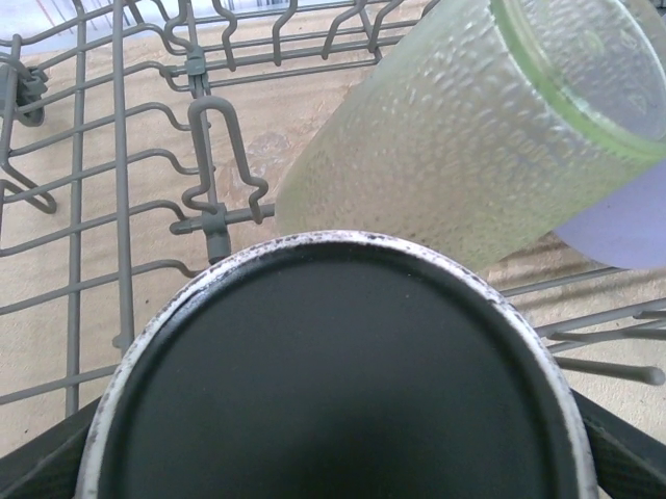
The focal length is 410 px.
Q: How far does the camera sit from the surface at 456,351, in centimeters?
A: approximately 7.9 cm
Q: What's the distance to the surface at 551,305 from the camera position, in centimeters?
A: approximately 22.0 cm
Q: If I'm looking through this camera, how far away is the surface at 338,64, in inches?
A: approximately 11.5 in
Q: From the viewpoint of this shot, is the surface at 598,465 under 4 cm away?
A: no
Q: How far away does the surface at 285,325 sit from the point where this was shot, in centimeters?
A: approximately 8.1 cm
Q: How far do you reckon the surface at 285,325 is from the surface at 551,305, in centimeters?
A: approximately 19.1 cm
